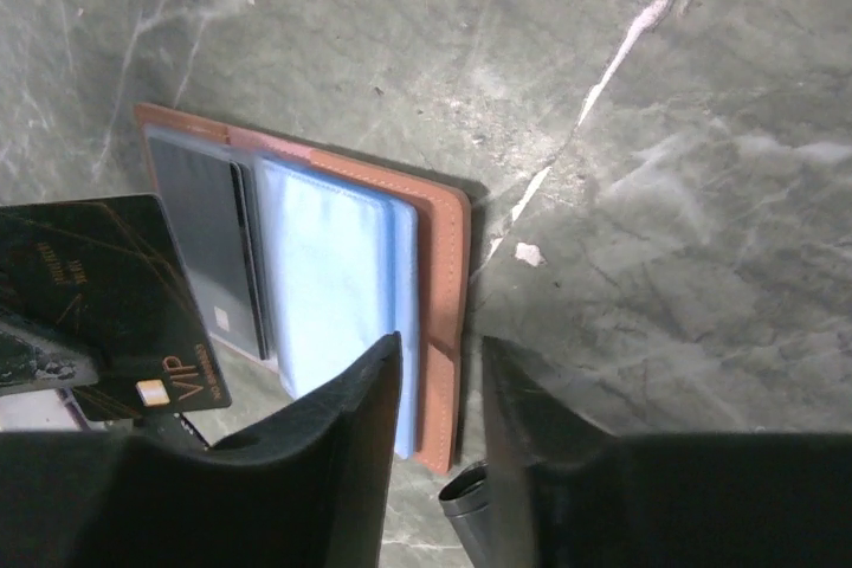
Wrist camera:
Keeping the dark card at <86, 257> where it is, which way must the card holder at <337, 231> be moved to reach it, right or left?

left

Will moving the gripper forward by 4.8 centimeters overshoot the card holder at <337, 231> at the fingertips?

yes

